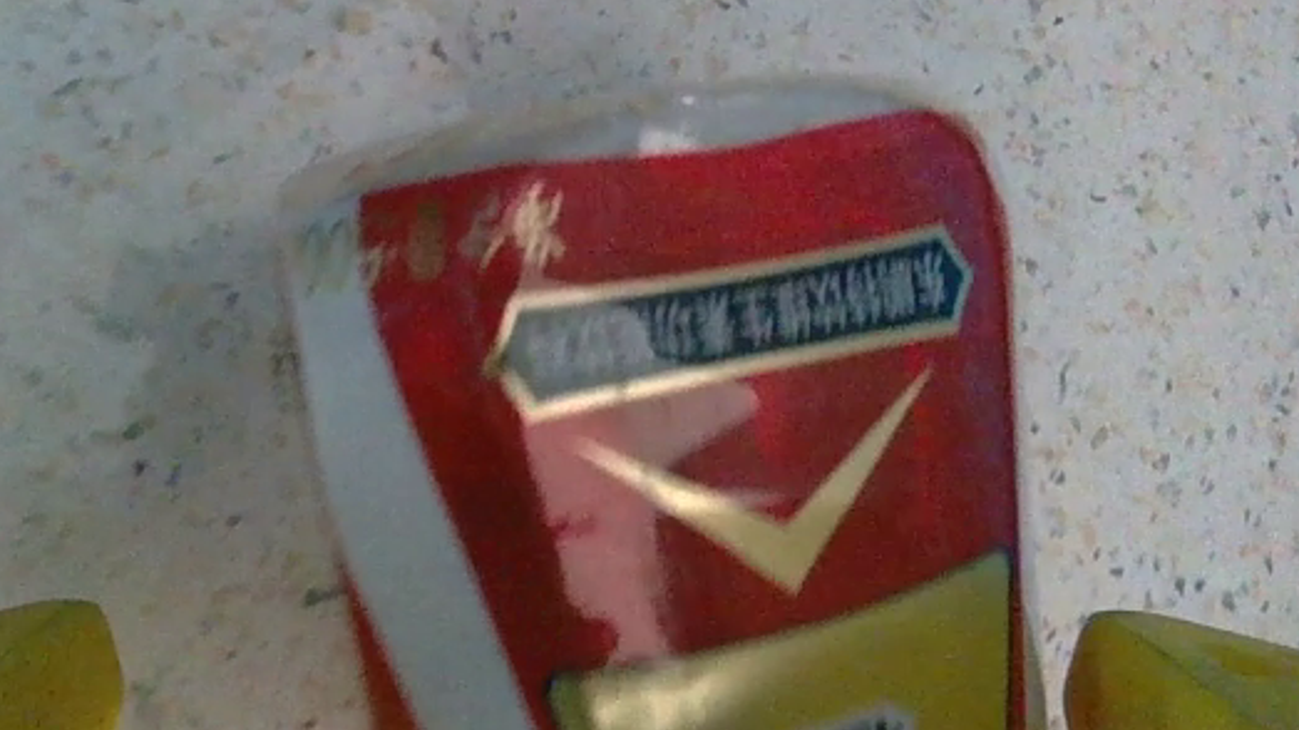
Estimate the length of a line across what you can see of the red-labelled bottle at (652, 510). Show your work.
Physical span ≈ 5.4 cm
Edge pixels: (338, 535), (1014, 483)
Span in the image = √((1014 − 338)² + (535 − 483)²) = 678 px
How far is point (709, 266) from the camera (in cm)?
6.9
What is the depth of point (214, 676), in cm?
12.0
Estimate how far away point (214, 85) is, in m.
0.12
